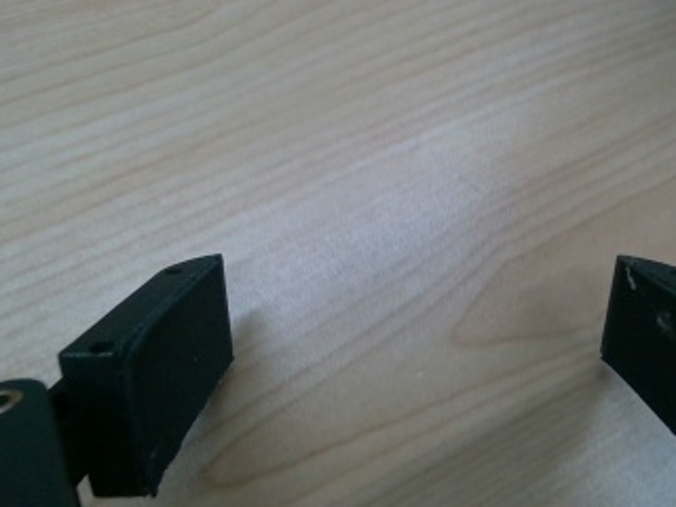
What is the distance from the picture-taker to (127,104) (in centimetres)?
13.5

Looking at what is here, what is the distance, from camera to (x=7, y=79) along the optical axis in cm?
14.1

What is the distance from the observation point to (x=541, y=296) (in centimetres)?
10.6

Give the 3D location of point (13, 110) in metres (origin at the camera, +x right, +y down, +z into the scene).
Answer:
(-0.091, -0.040, 0.136)

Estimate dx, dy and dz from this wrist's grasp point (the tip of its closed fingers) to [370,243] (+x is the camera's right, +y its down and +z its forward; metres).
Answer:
(-0.010, -0.010, 0.001)

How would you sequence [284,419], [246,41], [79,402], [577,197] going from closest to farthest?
[79,402] < [284,419] < [577,197] < [246,41]

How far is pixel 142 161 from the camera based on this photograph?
4.99 inches

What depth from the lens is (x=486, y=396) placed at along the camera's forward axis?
96mm

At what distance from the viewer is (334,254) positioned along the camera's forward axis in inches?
4.43

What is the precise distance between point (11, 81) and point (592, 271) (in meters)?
0.170

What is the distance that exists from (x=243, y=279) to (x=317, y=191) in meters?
0.030

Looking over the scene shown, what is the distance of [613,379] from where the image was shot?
3.80 inches

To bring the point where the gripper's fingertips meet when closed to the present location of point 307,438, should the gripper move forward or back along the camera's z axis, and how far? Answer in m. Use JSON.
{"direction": "back", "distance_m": 0.018}

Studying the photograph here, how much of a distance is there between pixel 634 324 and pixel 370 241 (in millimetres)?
59

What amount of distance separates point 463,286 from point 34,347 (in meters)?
0.097

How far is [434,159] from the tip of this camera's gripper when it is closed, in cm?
3.6

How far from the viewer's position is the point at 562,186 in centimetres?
11.9

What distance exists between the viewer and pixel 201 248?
0.114 m

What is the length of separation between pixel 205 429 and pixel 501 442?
61 mm

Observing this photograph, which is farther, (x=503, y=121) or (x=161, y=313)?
(x=503, y=121)

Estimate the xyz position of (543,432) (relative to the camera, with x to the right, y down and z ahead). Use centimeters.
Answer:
(4.3, 3.8, 9.3)

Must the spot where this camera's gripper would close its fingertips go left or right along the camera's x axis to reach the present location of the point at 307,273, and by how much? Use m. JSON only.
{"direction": "left", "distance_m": 0.025}

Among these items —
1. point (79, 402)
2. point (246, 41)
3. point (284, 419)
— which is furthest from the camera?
point (246, 41)

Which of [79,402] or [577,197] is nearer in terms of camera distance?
[79,402]

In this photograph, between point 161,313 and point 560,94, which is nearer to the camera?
point 161,313

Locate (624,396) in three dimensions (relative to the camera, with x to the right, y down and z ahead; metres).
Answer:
(0.063, 0.031, 0.095)

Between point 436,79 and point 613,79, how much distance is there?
0.055 metres
